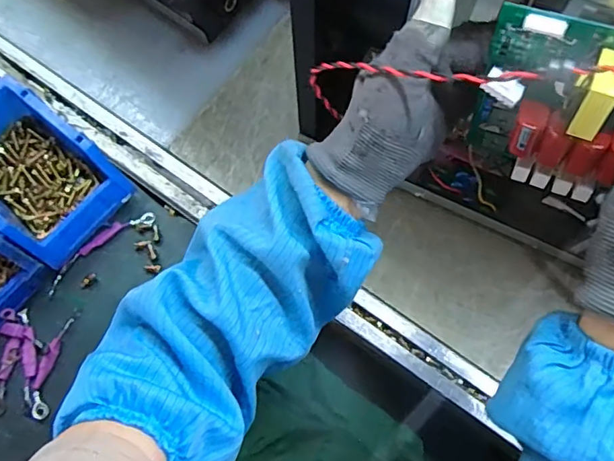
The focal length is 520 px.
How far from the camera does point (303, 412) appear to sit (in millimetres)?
592

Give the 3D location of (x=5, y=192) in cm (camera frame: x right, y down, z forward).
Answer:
(-29.2, -3.8, 50.8)

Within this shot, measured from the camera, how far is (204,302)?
32.9 centimetres

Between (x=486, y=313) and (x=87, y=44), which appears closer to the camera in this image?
(x=486, y=313)

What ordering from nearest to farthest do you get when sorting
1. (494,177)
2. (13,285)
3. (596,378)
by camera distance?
(596,378) < (13,285) < (494,177)

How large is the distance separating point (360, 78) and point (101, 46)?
44.0 cm

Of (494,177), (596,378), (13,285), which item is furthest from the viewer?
(494,177)

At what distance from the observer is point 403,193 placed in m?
0.55

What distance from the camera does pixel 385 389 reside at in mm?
623

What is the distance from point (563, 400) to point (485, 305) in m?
0.24

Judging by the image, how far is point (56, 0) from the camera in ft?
2.07

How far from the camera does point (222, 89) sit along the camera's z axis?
1.934 feet

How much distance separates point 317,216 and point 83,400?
0.18 m

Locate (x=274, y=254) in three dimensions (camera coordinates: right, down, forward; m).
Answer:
(-0.020, 0.015, 0.318)

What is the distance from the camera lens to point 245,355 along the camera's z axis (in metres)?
0.33

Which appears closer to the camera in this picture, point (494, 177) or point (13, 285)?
point (13, 285)

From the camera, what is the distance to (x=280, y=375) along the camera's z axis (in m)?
0.60

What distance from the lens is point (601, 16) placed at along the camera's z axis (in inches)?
10.01

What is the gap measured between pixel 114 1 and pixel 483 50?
492 mm

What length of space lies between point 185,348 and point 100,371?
5.0cm

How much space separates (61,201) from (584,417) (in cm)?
46.8

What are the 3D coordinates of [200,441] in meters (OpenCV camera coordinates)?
(-0.064, 0.126, 0.315)
